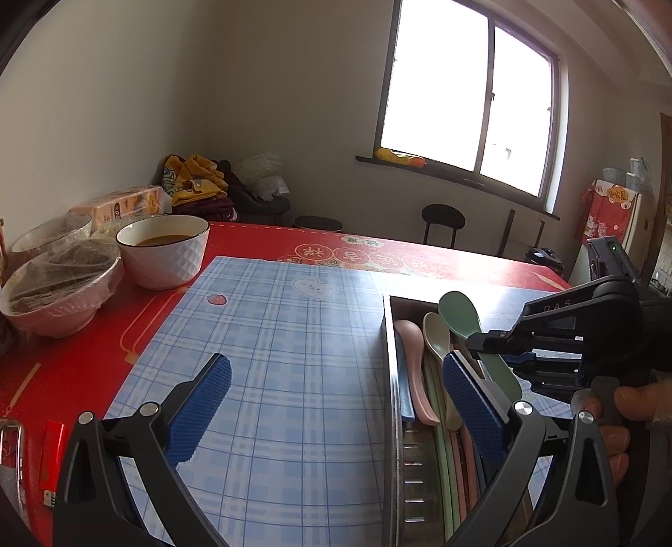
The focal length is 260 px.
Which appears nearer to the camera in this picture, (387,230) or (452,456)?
(452,456)

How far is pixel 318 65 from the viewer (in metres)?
1.001

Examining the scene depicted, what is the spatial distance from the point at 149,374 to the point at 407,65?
66.37 inches

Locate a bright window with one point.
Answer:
[469,102]

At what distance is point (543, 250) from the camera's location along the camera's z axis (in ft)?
4.065

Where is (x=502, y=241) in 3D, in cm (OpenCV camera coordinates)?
(107.9, -21.1, 145.4)

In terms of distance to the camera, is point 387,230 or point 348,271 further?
point 387,230

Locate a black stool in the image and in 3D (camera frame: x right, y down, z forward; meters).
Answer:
[443, 219], at (0.569, -0.286, 1.287)

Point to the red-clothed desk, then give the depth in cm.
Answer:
(260, 242), 51.2 cm

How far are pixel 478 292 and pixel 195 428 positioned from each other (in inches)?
19.43

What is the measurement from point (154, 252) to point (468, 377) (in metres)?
0.331

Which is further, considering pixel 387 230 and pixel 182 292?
pixel 387 230

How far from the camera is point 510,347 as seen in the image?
15.9 cm

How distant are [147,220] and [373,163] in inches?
43.94

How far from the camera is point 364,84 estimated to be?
3.487 feet

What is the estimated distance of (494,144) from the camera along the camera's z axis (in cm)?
132.7

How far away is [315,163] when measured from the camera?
1.211 metres

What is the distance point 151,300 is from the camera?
0.280 metres

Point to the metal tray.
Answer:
(390, 336)

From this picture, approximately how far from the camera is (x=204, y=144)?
3.536 ft

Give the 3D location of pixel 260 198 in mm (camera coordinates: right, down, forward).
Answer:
(-313, -312, 1032)
